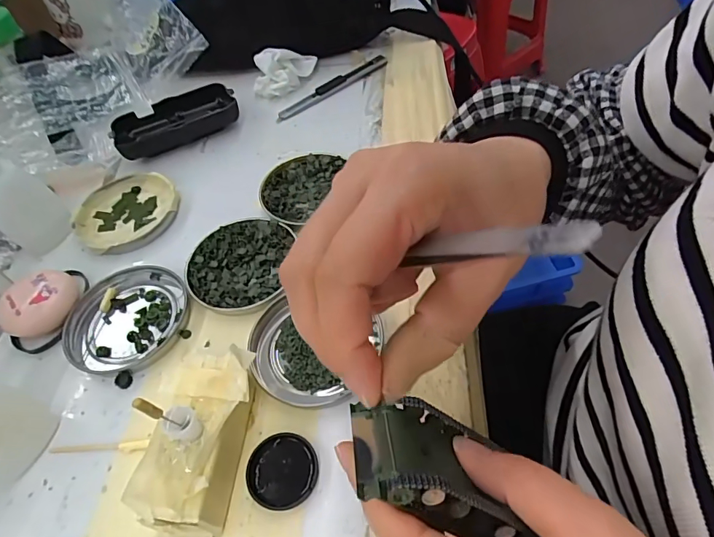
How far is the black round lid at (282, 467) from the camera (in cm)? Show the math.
Edges: (282, 432), (282, 511)
Physical size ≈ 4.0 cm
Size in the image = 511 - 432 = 79 px
Focal length ≈ 450 px
Depth = focal length * physical size / size in the image = 450 * 4.0 / 79 = 22.8 cm
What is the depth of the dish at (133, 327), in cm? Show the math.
Edges: (65, 321), (189, 320)
Physical size ≈ 8.2 cm
Size in the image = sqrt((189 - 65)^2 + (321 - 320)^2) = 124 px
Depth = focal length * physical size / size in the image = 450 * 8.2 / 124 = 29.8 cm
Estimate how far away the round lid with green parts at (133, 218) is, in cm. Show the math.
Edges: (78, 238), (176, 188)
Physical size ≈ 8.8 cm
Size in the image = sqrt((176 - 78)^2 + (238 - 188)^2) = 110 px
Depth = focal length * physical size / size in the image = 450 * 8.8 / 110 = 36.0 cm
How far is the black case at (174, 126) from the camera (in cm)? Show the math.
Edges: (113, 143), (236, 99)
Physical size ≈ 12.1 cm
Size in the image = sqrt((236 - 113)^2 + (143 - 99)^2) = 131 px
Depth = focal length * physical size / size in the image = 450 * 12.1 / 131 = 41.6 cm
